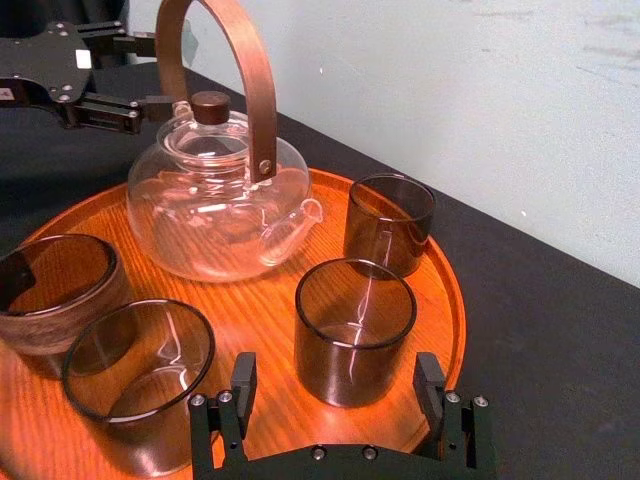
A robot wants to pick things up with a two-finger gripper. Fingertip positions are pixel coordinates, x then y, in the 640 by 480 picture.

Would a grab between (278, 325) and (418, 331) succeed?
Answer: Yes

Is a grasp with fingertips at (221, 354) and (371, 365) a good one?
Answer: No

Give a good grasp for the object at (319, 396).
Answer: [[276, 318], [424, 346]]

